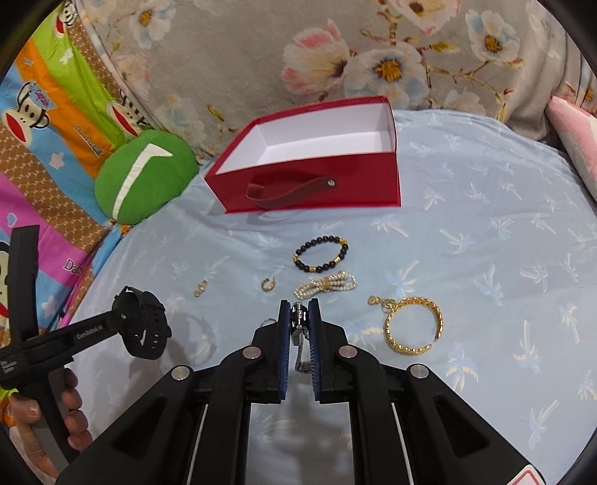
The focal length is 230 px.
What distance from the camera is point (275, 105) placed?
1.735ft

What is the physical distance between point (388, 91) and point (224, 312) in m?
0.591

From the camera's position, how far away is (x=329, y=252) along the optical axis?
0.293m

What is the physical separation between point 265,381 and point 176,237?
458 mm

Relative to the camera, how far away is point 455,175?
0.332 m

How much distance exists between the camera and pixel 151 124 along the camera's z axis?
1.938 ft

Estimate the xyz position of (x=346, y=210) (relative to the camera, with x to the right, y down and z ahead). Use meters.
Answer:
(0.071, -0.061, 0.342)

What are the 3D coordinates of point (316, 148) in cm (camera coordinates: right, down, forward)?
(3.7, -22.8, 48.3)

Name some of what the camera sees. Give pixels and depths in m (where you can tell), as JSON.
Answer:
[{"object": "open red box", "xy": [309, 187], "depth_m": 0.325}, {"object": "silver watch", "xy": [300, 317]}, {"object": "floral fabric", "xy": [336, 56], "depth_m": 0.388}, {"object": "gold bangle", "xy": [414, 324]}, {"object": "black bead bracelet", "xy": [321, 253]}, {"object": "pearl bracelet", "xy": [324, 285]}]

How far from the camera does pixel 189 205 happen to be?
531 millimetres

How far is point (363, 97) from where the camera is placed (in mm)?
398

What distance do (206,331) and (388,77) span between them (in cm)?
62.6

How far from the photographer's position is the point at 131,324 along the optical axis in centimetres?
15.4

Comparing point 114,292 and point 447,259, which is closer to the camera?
point 447,259

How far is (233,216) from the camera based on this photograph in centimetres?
42.9

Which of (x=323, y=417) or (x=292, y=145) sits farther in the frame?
(x=292, y=145)

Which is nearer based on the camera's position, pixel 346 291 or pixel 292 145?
pixel 346 291

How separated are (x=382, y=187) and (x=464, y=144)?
0.276 metres
